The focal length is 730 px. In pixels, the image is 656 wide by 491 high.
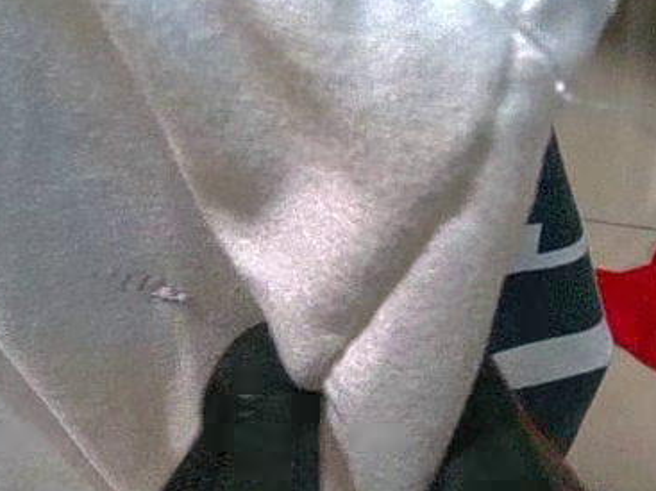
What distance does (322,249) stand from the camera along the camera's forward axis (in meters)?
0.06

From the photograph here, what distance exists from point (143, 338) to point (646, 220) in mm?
905

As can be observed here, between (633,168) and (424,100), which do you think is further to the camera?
(633,168)

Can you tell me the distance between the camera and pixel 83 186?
81 millimetres

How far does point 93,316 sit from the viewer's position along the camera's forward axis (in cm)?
9.3

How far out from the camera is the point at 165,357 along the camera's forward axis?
0.319 feet

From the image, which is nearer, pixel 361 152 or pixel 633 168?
pixel 361 152

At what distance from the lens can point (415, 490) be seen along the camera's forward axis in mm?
62

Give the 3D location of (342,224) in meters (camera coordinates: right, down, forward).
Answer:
(0.001, -0.002, 0.061)

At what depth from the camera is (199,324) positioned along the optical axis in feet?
0.30

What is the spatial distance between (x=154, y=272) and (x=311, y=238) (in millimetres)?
33

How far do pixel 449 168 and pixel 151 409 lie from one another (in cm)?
6.6

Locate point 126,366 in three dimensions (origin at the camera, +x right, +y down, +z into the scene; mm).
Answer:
(-29, 17, 99)

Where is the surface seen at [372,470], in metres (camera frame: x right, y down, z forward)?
(0.004, 0.020, 0.062)

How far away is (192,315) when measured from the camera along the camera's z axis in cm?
9.2

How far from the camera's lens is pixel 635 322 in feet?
2.59

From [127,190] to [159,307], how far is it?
0.02m

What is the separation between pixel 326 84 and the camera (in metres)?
0.06
